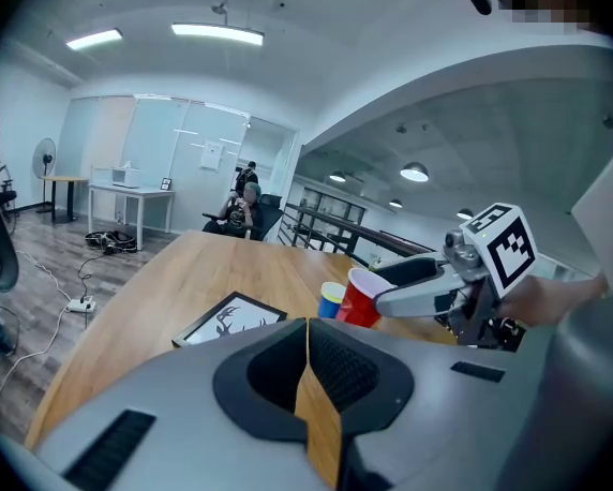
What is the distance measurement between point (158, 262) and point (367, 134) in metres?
4.780

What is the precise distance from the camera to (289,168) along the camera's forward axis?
290.8 centimetres

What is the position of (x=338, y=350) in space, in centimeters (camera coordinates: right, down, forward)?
(1.7, 5.6, 7.7)

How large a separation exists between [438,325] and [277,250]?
0.814 m

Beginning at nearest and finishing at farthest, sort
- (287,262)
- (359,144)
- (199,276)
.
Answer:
1. (199,276)
2. (287,262)
3. (359,144)

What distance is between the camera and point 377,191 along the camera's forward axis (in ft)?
18.266

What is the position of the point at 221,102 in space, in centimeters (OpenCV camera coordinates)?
(-150.1, -252.2, 207.7)

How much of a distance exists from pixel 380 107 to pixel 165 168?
10.846ft

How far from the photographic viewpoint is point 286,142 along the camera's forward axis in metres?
3.064

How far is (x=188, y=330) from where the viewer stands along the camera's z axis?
9.51 inches

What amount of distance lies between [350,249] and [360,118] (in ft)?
4.951

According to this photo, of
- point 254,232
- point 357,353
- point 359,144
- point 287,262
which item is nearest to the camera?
point 357,353

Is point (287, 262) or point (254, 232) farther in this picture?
point (254, 232)

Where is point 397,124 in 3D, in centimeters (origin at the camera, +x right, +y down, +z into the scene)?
(197.9, -262.2, 275.8)

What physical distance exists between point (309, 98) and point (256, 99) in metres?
1.030

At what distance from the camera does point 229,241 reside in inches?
30.18

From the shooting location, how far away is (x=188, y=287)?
362 mm

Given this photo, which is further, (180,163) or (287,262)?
(180,163)

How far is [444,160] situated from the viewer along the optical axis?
3.093 meters

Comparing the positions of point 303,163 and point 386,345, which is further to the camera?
point 303,163

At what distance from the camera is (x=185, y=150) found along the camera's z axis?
2.158 m

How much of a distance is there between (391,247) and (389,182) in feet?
18.927

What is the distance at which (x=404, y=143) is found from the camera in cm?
325.9
